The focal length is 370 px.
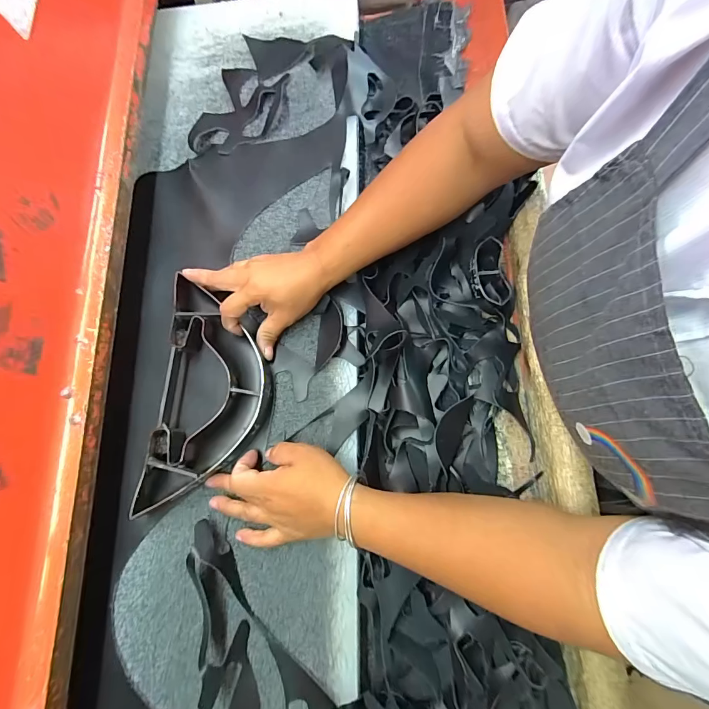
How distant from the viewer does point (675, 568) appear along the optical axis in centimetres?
21.3

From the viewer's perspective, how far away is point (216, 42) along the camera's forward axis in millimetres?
546

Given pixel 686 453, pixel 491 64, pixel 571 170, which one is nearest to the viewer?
pixel 686 453

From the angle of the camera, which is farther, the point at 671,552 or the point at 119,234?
the point at 119,234

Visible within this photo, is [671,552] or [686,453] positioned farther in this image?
[671,552]

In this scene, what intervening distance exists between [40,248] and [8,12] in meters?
0.205

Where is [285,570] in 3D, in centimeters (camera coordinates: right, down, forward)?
(-7.1, 22.2, 37.6)

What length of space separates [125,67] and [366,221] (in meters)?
0.390

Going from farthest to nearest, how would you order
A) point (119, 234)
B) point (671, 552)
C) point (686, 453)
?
point (119, 234)
point (671, 552)
point (686, 453)

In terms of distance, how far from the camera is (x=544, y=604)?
26.8 cm

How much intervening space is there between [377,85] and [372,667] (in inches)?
28.54

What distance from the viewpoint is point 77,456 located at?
0.353m

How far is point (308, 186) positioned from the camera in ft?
1.569

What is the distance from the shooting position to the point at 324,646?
35.4 cm

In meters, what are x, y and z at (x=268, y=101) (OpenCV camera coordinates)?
(-0.119, -0.351, 0.507)

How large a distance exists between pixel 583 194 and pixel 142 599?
0.535 metres

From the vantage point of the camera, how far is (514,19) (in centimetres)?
148.3

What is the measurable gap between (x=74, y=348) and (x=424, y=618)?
17.64 inches

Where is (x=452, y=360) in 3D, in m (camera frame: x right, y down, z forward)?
(0.113, 0.007, 0.418)

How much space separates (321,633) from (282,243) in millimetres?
431

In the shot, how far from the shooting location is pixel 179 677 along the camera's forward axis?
36.2 cm

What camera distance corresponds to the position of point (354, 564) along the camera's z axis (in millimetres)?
372

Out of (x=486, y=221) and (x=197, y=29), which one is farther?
(x=197, y=29)
